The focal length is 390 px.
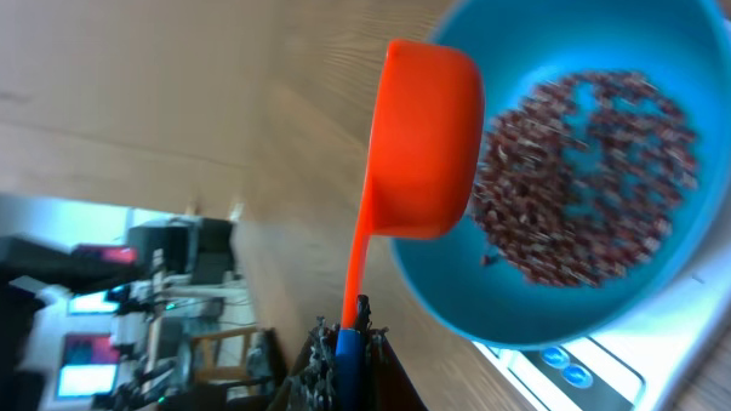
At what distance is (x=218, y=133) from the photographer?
0.912 metres

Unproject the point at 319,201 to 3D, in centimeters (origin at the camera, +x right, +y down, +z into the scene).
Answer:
(-6.8, -0.5, 58.0)

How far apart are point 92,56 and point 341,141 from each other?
21.80 inches

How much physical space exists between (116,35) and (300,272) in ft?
1.896

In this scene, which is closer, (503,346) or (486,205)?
(503,346)

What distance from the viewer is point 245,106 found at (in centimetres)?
91.0

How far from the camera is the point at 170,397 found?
461 mm

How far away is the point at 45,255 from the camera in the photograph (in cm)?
23.5

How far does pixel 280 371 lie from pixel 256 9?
0.712 meters

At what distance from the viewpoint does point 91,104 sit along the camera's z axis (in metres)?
0.765

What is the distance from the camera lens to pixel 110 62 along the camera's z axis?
0.747 meters

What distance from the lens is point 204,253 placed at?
3.621 meters

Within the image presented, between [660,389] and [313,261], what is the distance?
444 millimetres

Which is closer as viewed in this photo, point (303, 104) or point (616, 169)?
point (616, 169)

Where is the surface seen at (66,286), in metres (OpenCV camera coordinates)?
(-0.190, 0.052, 0.244)

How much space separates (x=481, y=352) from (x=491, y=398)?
1.22 inches

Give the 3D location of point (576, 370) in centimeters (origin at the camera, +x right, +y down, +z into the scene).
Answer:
(11.4, 8.9, 21.2)

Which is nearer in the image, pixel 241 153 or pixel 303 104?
pixel 303 104

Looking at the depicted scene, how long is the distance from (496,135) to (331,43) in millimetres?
453

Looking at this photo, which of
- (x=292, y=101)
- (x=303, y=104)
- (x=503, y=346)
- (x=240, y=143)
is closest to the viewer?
(x=503, y=346)

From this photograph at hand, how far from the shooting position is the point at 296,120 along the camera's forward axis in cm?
71.4

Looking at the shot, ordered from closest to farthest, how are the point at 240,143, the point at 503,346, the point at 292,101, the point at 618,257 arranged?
the point at 503,346, the point at 618,257, the point at 292,101, the point at 240,143

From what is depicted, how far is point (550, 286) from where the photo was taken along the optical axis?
203 mm
